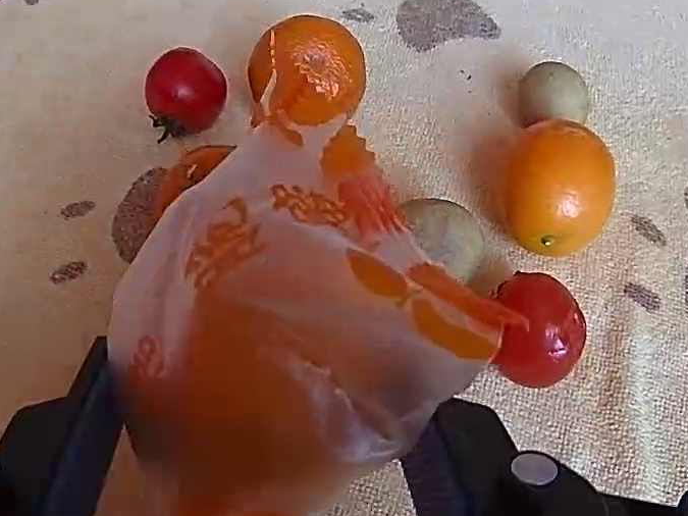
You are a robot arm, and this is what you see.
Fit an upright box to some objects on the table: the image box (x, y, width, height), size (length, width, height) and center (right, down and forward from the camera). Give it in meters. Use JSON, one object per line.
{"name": "red tomato", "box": [493, 272, 93, 117], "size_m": [0.026, 0.022, 0.022], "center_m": [0.051, 0.022, 0.164]}
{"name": "red tomato", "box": [145, 47, 82, 94], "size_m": [0.028, 0.020, 0.024], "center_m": [-0.054, -0.055, 0.209]}

